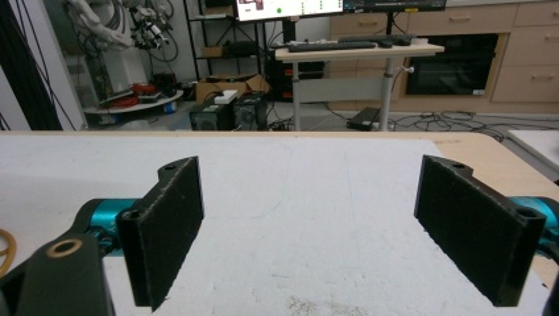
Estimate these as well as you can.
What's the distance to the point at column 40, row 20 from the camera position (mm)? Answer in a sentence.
Along the camera's viewing axis, the point at column 40, row 20 is 1852 millimeters out.
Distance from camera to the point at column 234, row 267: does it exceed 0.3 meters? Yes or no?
No.
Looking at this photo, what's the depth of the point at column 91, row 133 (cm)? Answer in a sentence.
In camera coordinates, the point at column 91, row 133 has a depth of 53.2 centimeters.
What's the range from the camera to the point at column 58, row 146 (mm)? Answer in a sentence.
The range from the camera to the point at column 58, row 146 is 473 millimeters.
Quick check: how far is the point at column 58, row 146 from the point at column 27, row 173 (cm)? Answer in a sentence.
The vector from the point at column 58, row 146 to the point at column 27, row 173 has a length of 9.2 centimeters.
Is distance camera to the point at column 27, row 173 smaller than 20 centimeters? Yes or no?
No.
